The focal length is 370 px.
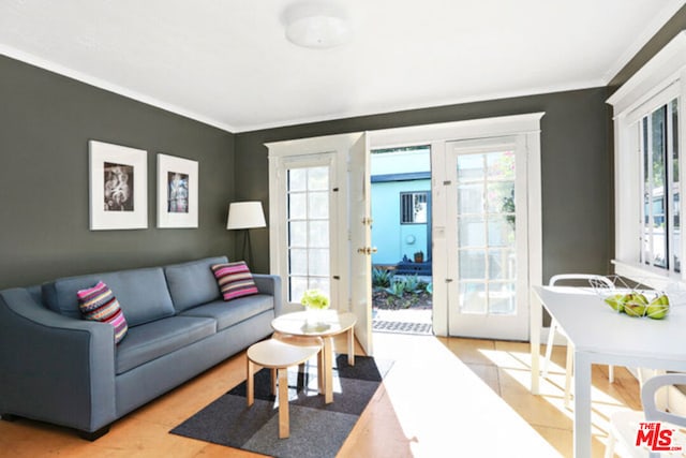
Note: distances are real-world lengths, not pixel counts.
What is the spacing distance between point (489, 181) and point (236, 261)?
125 inches

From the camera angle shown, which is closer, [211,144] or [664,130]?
[664,130]

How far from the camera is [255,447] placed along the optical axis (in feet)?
6.60

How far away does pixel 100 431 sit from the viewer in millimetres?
2135

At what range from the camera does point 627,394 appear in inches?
101

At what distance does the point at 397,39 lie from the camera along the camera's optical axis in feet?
8.29

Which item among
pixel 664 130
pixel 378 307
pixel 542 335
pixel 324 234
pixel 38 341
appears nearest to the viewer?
pixel 38 341

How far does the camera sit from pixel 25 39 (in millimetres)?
2441

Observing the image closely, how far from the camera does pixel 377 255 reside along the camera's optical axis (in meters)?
8.66

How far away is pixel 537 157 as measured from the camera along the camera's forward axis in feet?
11.6

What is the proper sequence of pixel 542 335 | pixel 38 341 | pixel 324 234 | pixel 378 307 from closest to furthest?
pixel 38 341, pixel 542 335, pixel 324 234, pixel 378 307

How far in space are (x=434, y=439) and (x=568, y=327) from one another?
3.41 ft

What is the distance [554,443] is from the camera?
201 cm

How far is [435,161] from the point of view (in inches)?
152

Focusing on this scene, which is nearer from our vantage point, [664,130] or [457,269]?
[664,130]

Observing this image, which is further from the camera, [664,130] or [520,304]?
[520,304]

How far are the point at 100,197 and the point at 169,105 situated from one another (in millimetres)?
1246

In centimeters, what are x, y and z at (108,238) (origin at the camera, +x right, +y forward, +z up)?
(-202, 323, -8)

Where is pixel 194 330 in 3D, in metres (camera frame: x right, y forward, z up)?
(-1.12, 2.81, -0.77)

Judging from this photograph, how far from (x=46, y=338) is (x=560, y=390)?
3.28 m

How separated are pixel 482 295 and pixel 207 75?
3273 mm

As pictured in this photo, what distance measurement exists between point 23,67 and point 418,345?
3.87 metres

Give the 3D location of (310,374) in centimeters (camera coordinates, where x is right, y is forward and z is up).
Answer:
(-26, 295, -115)
